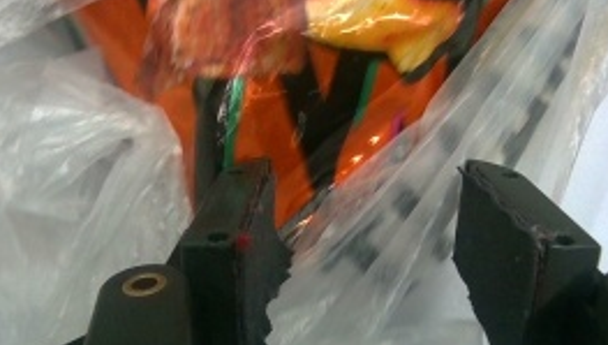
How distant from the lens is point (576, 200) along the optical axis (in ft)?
0.474

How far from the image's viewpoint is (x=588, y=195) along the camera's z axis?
0.477ft

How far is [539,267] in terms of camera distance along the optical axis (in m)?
0.068

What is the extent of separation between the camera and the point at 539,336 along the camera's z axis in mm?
71

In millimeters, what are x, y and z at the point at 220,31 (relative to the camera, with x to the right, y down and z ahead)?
(-19, -32, 115)

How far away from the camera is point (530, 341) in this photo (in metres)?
0.072

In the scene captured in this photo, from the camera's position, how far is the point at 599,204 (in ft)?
0.472

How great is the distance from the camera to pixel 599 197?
5.72 inches

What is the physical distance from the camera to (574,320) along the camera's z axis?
70 mm

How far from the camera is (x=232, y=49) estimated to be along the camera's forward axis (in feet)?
0.372
